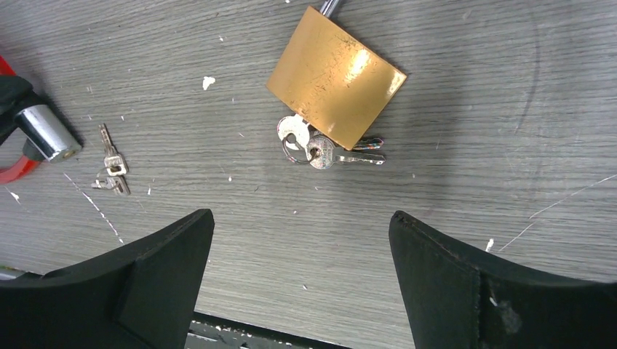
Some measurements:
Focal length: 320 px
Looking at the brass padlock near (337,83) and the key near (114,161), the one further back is the key.
